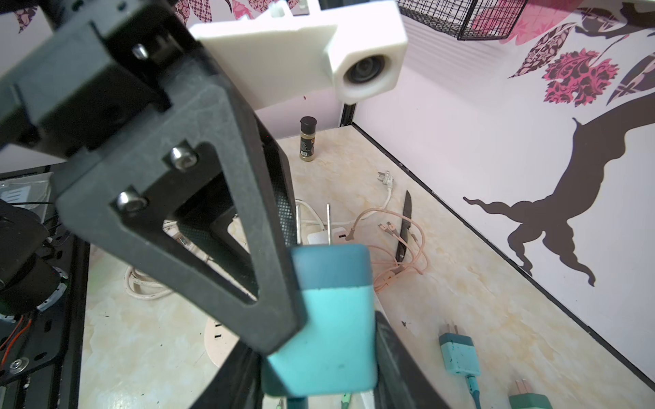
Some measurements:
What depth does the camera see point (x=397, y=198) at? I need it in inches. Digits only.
22.9

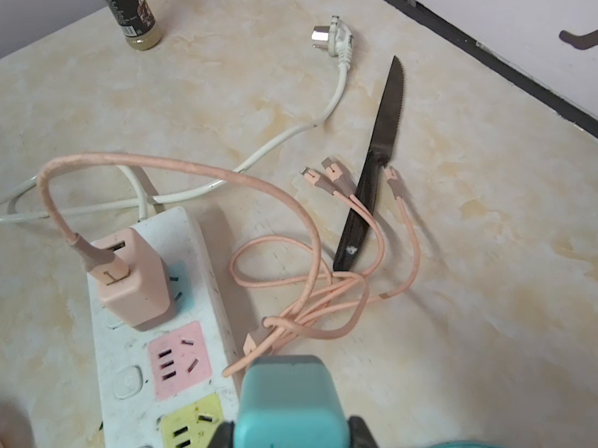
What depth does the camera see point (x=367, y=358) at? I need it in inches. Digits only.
9.1

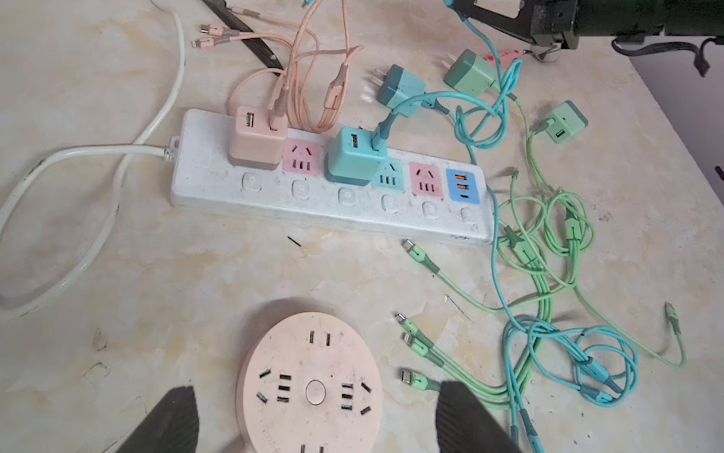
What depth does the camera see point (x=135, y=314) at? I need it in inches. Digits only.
10.8

